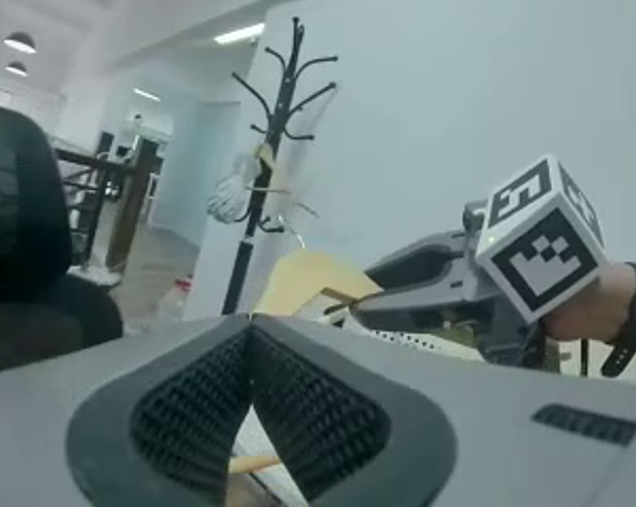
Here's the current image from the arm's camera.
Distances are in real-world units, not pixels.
(1) If I drew a straight line from the point at (434, 13) to the point at (220, 129), how long would it be?
Solution: Somewhere around 3.74 m.
(2) If I drew a straight line from the point at (195, 127) to the point at (284, 110), how long would it be?
Solution: Somewhere around 4.08 m.
(3) If I drew a straight line from the point at (451, 3) to the point at (206, 313), how long would it be?
Solution: Somewhere around 1.63 m.
(4) Find the depth of the point at (77, 9).
Solution: Its depth is about 3.00 m.
(5) I need to know: is the point at (206, 313) nearer the camera than the point at (451, 3) is? (Y/N)
Solution: N
